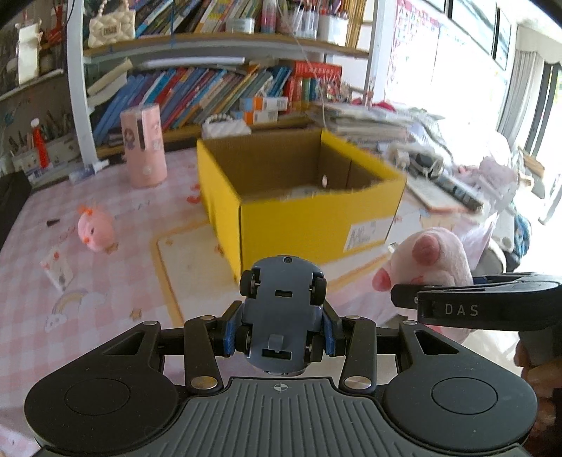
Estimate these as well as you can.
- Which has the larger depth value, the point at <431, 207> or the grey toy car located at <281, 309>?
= point at <431, 207>
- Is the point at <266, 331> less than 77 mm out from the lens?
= no
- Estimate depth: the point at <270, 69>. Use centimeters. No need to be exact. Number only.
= 75
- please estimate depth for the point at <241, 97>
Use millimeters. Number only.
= 721
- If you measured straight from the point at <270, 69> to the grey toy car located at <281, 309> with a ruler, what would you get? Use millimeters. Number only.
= 884
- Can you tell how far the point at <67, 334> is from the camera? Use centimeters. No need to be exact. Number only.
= 22
